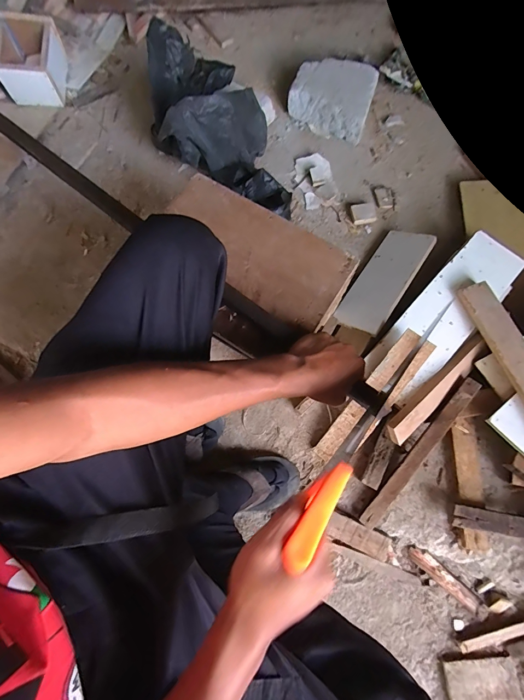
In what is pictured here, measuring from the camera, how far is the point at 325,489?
0.31 m

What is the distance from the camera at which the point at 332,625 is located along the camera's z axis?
436 millimetres

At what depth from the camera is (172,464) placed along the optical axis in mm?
385

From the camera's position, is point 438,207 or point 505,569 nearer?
point 505,569

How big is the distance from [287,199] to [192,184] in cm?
26.8

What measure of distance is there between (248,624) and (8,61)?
121.4 cm

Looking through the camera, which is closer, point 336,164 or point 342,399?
point 342,399

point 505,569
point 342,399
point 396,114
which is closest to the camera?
point 342,399

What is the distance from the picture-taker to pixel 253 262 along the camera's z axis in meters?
0.54

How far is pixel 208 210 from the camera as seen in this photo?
0.56m

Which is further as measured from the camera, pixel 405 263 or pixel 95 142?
pixel 95 142

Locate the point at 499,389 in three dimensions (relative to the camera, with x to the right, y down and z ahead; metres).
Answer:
(0.436, 0.073, 0.627)

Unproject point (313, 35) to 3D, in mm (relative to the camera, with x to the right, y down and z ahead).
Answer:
(148, -907, 988)

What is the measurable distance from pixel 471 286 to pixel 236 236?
0.47 m

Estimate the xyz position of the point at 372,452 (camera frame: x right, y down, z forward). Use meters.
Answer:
(0.209, 0.194, 0.646)

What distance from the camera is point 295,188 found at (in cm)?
83.3

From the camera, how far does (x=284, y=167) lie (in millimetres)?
843

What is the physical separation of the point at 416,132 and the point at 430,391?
686 mm

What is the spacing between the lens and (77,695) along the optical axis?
26.1cm

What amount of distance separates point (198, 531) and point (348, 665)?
24.2cm

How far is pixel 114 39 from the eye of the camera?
101.6 cm

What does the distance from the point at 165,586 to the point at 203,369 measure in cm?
22.0

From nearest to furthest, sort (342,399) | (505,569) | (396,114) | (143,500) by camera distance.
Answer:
(143,500) < (342,399) < (505,569) < (396,114)
